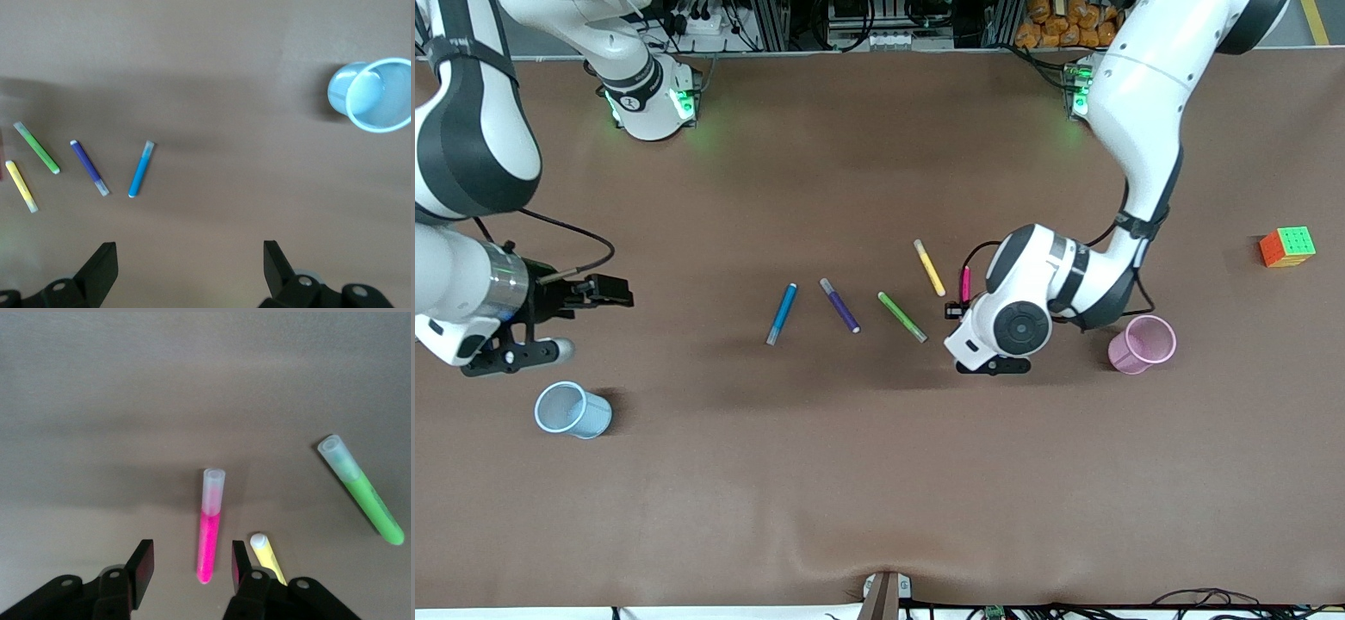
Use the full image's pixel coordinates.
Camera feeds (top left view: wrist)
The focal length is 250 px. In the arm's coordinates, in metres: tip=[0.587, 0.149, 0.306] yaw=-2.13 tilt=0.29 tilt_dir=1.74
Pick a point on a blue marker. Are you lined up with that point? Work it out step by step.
Blue marker: at (140, 169)
Where the gripper would land: (235, 136)
Offset right in the image ≈ -0.190 m
Offset up in the image ≈ -0.072 m
Image right, in the arm's axes = (cos(yaw), sin(yaw)) = (cos(-2.13), sin(-2.13)) = (-0.531, -0.848)
Image up, in the arm's axes = (-sin(yaw), cos(yaw)) = (0.848, -0.531)
Move = offset right × image right + offset up × image up = -0.190 × (-0.531, -0.848) + (-0.072) × (0.848, -0.531) = (0.040, 0.199) m
Goal = tip + move = (0.587, 0.149) + (0.040, 0.199) = (0.627, 0.348) m
Distance to move = √(0.040² + 0.199²) = 0.203 m
Lined up (within 0.02 m)? 0.203 ≥ 0.02, so no
